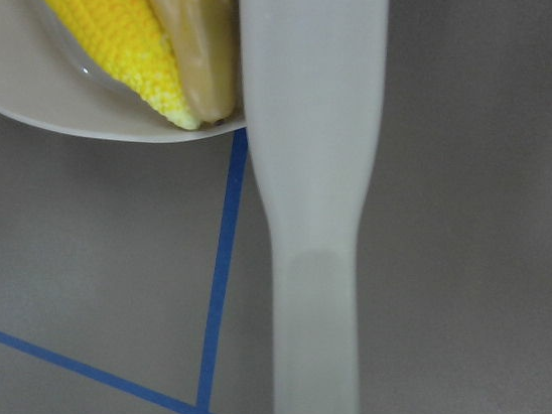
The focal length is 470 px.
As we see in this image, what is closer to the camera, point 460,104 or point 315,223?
point 315,223

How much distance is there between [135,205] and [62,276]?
0.09 meters

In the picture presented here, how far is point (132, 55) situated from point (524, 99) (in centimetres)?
18.3

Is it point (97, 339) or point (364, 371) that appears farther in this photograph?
point (97, 339)

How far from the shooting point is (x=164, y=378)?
33.4 cm

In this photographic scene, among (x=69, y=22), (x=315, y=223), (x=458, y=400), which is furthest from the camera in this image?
(x=458, y=400)

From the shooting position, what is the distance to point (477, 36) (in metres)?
0.23

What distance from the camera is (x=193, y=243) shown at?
301mm

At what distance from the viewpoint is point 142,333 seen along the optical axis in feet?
1.09

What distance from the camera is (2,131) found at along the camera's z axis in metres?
0.33

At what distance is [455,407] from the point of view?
0.27m

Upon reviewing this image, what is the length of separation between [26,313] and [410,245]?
0.30 m

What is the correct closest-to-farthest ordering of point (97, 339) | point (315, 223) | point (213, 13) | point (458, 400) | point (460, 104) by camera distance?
1. point (315, 223)
2. point (213, 13)
3. point (460, 104)
4. point (458, 400)
5. point (97, 339)

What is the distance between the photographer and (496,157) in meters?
0.23

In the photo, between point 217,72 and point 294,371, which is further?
point 217,72

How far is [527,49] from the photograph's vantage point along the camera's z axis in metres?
0.22

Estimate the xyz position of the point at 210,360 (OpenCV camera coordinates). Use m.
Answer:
(-0.045, 0.104, 0.318)

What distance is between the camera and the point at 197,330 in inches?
12.45

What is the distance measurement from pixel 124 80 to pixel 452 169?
0.17m

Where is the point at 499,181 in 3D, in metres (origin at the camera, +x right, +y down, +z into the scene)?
(0.113, -0.013, 0.237)

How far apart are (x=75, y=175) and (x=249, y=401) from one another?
0.637 feet

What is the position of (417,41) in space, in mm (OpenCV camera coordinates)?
(71, -83, 234)

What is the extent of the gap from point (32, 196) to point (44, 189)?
0.52 inches
